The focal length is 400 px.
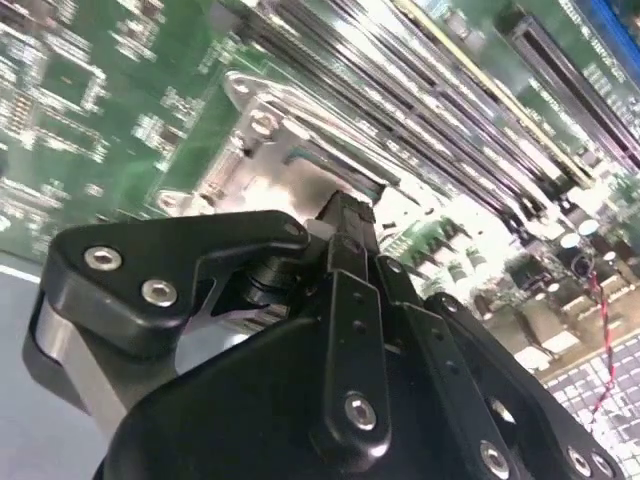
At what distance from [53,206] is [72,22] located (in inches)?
2.91

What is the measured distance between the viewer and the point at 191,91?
0.133 meters

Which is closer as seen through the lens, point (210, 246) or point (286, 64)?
point (210, 246)

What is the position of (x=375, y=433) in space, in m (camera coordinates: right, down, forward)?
(0.009, 0.031, 0.063)

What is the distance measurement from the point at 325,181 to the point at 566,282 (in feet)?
0.484

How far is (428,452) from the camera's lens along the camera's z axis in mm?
70

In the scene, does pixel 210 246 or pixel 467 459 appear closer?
pixel 467 459

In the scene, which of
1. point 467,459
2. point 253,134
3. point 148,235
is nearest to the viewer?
point 467,459

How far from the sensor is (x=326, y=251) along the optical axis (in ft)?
0.390

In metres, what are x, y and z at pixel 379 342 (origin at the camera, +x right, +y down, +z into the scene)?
(0.013, 0.022, 0.083)

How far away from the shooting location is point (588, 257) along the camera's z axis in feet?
0.649

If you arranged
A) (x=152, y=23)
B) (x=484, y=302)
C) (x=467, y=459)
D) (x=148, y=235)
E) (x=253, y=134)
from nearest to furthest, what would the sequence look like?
1. (x=467, y=459)
2. (x=148, y=235)
3. (x=152, y=23)
4. (x=253, y=134)
5. (x=484, y=302)

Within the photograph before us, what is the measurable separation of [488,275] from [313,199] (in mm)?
111

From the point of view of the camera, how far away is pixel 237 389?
0.220 feet

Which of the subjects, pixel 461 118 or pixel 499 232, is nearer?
pixel 461 118

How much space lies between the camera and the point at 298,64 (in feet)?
0.422

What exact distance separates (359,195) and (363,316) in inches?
3.14

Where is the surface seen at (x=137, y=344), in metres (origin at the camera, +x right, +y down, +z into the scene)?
(-0.032, 0.019, 0.070)

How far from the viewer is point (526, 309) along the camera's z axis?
22.3cm

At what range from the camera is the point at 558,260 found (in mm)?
204

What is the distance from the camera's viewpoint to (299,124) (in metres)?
0.140

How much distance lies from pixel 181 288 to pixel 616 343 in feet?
0.717

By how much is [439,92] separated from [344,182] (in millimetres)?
47
